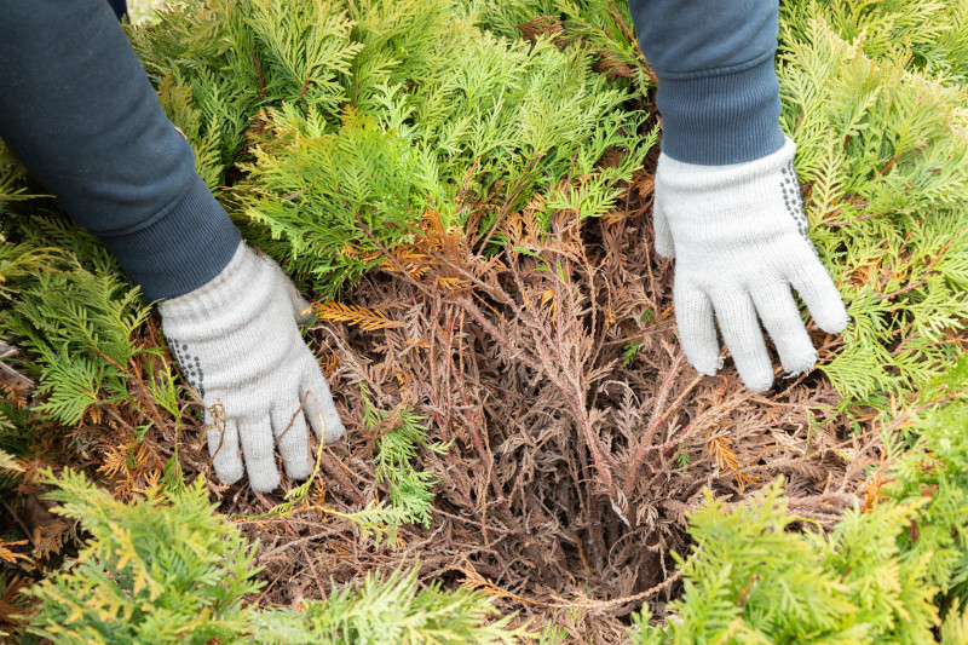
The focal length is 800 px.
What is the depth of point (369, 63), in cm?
65.1
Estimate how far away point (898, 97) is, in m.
0.593
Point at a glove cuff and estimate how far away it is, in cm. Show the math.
Pixel: (725, 172)
Edges: (662, 179), (793, 160)
Size in the image = sqrt((793 - 662)^2 + (179 - 160)^2) = 132 px
Actual size: about 10.1 cm
Distance = focal length * actual size / size in the image = 800 * 10.1 / 132 = 61.2 cm
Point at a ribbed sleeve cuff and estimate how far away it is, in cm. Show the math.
Pixel: (177, 245)
Edges: (126, 270), (229, 219)
Size in the image = sqrt((229 - 126)^2 + (270 - 219)^2) = 115 px
Actual size: about 8.9 cm
Distance = focal length * actual size / size in the image = 800 * 8.9 / 115 = 61.9 cm
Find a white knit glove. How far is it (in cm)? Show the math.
Pixel: (742, 264)
Edges: (710, 167), (768, 387)
Size in the image = sqrt((768 - 710)^2 + (387 - 167)^2) = 228 px
Actual size: about 17.4 cm
Distance = focal length * actual size / size in the image = 800 * 17.4 / 228 = 61.1 cm
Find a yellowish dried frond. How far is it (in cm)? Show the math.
Pixel: (355, 316)
Edges: (312, 306), (402, 326)
Size in the image = sqrt((402 - 312)^2 + (326 - 306)^2) = 92 px
Actual size: about 7.3 cm
Distance = focal length * actual size / size in the image = 800 * 7.3 / 92 = 63.5 cm
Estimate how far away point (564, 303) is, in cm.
64.5
